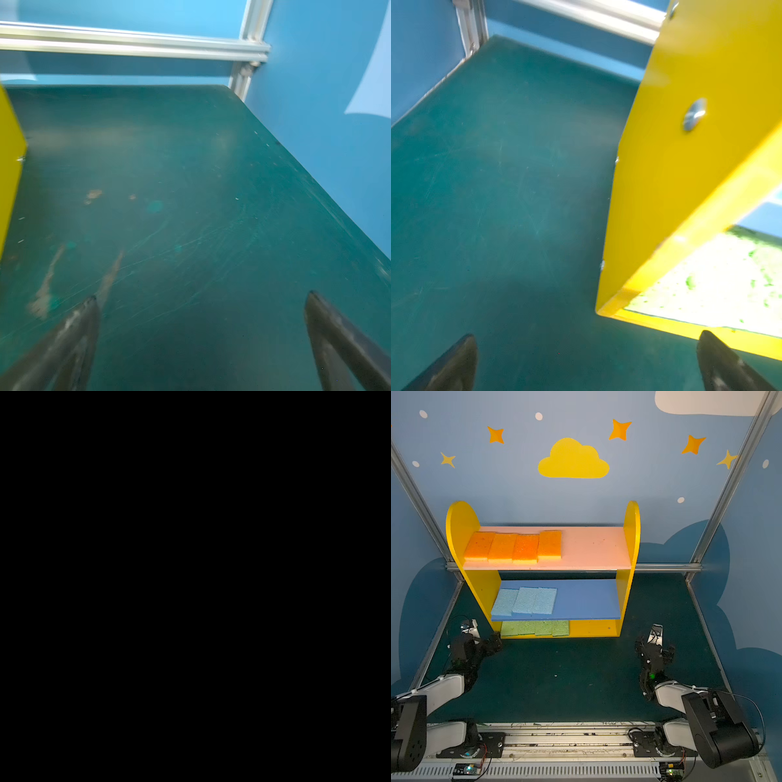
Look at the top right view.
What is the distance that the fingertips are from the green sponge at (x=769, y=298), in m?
0.160 m, roughly.
